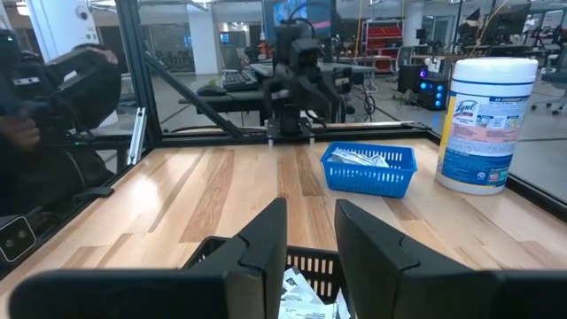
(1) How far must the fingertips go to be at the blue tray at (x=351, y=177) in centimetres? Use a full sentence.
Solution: The gap from the gripper tips to the blue tray is around 38.0 cm.
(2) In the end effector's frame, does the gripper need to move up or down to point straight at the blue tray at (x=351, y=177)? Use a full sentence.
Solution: In the end effector's frame, pointing straight at the blue tray at (x=351, y=177) requires the gripper to move down.
